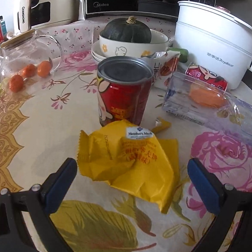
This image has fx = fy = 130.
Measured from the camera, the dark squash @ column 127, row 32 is 192 mm away.
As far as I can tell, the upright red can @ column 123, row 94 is 105 mm from the camera.
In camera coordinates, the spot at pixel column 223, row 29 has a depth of 143 mm.
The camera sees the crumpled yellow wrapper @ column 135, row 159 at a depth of 119 mm.
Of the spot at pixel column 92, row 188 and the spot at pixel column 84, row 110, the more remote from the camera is the spot at pixel column 84, row 110.
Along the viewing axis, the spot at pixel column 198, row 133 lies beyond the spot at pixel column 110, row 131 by 55 mm.
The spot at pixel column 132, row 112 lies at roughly 126 mm from the camera.
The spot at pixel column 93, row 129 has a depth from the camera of 170 mm.
